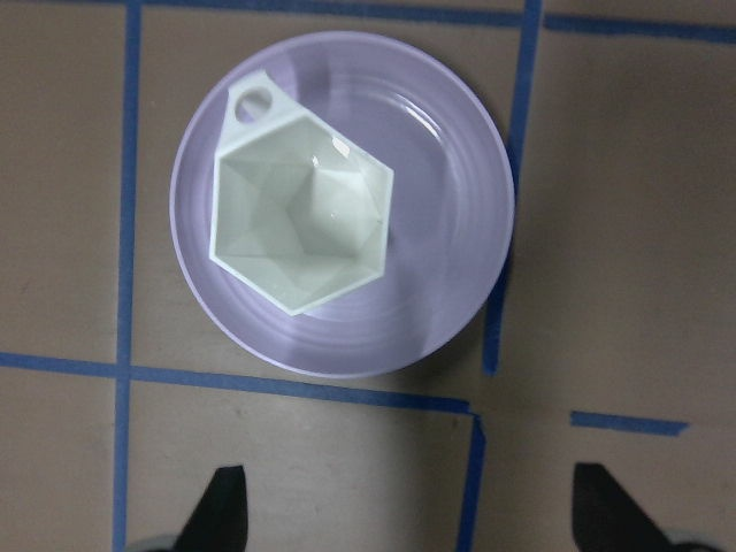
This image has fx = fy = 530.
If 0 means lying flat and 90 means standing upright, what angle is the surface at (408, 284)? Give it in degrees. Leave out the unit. 8
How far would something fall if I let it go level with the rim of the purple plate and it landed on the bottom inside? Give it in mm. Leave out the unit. 19
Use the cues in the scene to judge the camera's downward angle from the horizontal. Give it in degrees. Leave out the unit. 81
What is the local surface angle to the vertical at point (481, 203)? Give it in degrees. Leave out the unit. 62
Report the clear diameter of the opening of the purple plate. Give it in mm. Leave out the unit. 190
